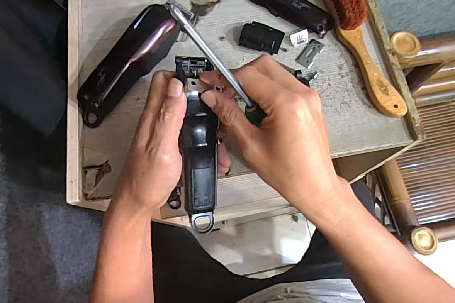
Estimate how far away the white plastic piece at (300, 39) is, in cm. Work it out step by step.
Edge pixels: (290, 41), (308, 35)
True size ≈ 2.5 cm
Apparent size = √((308 - 290)² + (41 - 35)²) = 19 px
Focal length ≈ 290 px
Depth = focal length × true size / apparent size = 290 × 2.5 / 19 = 38.2 cm
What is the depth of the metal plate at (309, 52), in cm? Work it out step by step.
Edge pixels: (318, 40), (301, 65)
True size ≈ 3.8 cm
Apparent size = √((318 - 301)² + (65 - 40)²) = 30 px
Depth = focal length × true size / apparent size = 290 × 3.8 / 30 = 36.7 cm
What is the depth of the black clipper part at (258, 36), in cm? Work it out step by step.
Edge pixels: (241, 31), (281, 43)
True size ≈ 5.3 cm
Apparent size = √((281 - 241)² + (43 - 31)²) = 42 px
Depth = focal length × true size / apparent size = 290 × 5.3 / 42 = 36.6 cm
